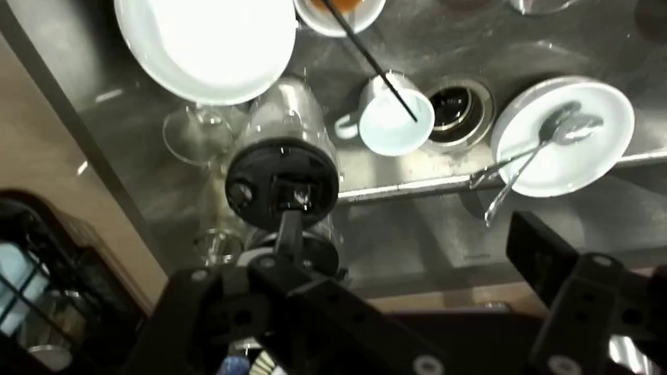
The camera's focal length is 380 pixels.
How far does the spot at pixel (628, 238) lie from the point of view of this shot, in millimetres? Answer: 482 millimetres
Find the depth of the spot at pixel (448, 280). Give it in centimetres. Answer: 47 centimetres
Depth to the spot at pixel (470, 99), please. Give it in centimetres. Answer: 56 centimetres
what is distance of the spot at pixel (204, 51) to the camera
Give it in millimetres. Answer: 416 millimetres
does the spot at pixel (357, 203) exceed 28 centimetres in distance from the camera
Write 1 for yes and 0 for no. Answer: 1
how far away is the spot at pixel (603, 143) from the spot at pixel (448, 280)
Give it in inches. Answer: 12 inches
